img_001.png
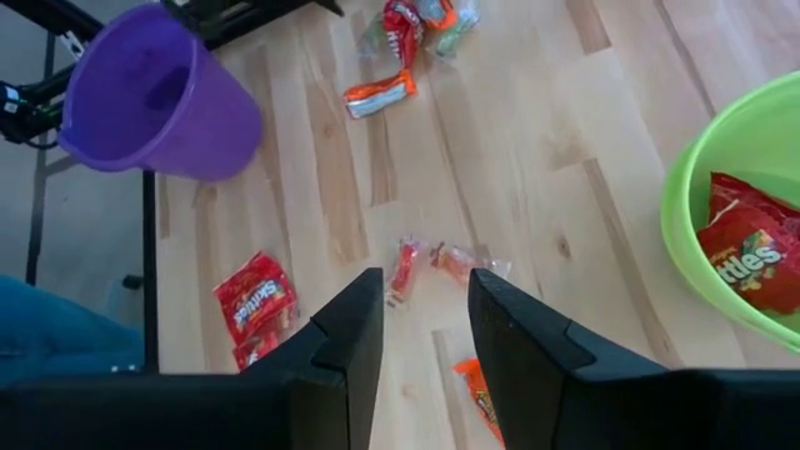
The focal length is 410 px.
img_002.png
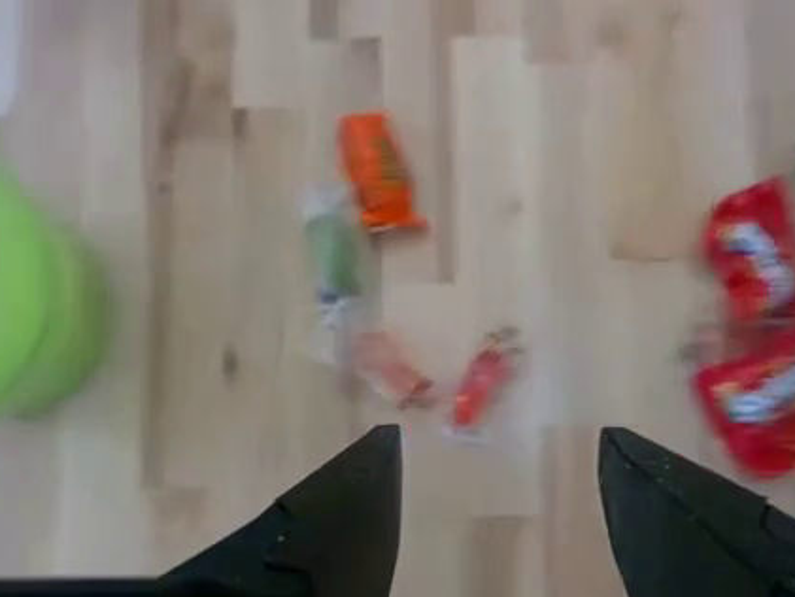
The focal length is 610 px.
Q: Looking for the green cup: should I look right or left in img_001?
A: right
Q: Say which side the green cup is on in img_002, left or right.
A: left
